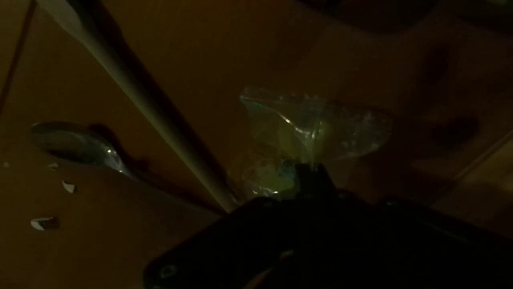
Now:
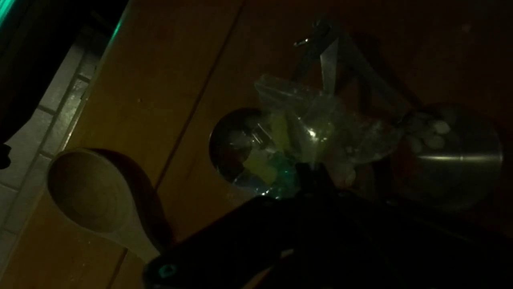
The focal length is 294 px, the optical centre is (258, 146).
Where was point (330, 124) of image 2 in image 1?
moved
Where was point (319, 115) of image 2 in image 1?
moved
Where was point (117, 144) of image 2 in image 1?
out of view
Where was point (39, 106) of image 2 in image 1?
out of view
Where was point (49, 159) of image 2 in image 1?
out of view
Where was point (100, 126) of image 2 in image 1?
out of view
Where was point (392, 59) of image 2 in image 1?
out of view
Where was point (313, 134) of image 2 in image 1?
moved
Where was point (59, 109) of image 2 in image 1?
out of view
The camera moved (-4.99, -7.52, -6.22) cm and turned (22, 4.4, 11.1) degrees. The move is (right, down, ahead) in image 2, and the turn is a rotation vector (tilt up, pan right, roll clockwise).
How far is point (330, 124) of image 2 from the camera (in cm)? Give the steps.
In image 1: it moved, so can't triangulate
Depth: about 16.9 cm
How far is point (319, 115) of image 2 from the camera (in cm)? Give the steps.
In image 1: it moved, so can't triangulate
Depth: about 17.2 cm
